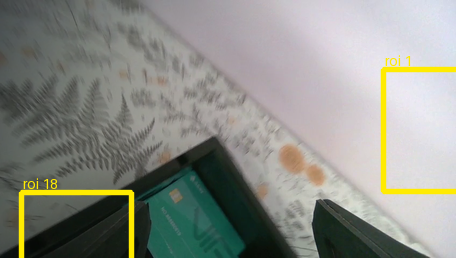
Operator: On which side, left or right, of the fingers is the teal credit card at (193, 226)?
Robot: The teal credit card at (193, 226)? left.
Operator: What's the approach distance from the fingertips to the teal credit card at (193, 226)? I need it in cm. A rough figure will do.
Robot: 7 cm more.
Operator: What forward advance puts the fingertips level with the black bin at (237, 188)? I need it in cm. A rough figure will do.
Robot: Around 7 cm to go.
